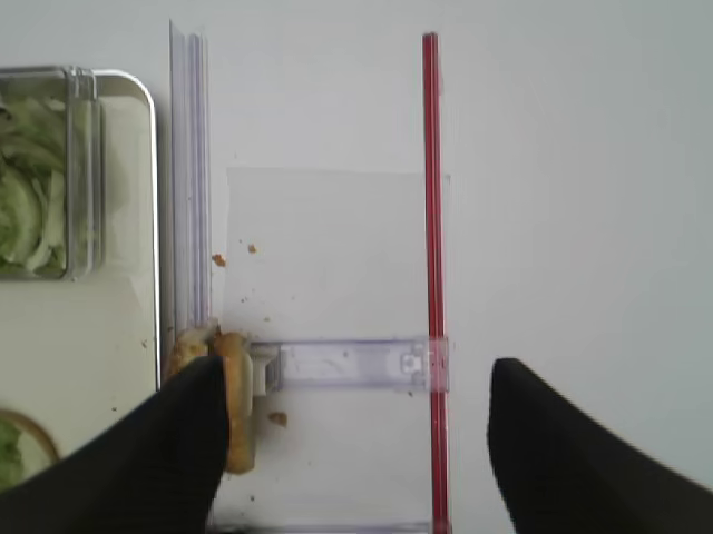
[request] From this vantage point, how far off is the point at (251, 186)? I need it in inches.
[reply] Roughly 15.1 inches.
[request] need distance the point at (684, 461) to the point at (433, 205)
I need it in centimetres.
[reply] approx 24.5 centimetres
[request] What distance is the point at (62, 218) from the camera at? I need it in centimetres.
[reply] About 35.4 centimetres from the camera.
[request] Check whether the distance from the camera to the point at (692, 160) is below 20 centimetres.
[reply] No
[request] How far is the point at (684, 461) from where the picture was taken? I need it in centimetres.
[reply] The point at (684, 461) sits about 37.4 centimetres away.
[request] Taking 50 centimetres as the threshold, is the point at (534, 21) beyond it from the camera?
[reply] No
